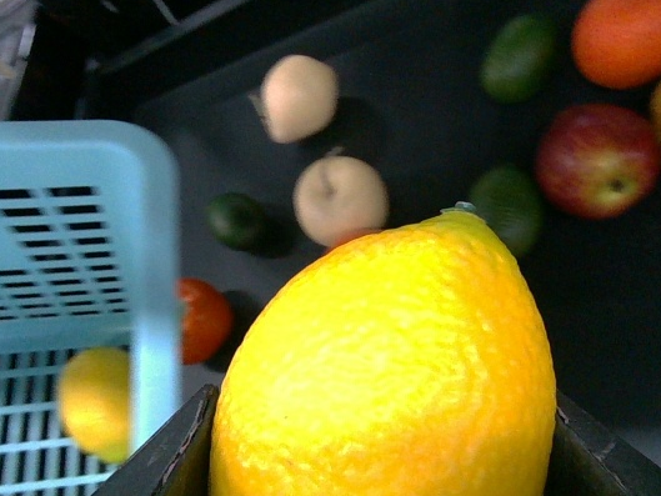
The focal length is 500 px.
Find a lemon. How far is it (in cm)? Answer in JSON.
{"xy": [384, 424], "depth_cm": 6.8}
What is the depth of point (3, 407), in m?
0.365
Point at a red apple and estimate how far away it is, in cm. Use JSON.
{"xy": [597, 158], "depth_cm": 35.1}
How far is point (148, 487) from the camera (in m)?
0.068
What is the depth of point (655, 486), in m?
0.068
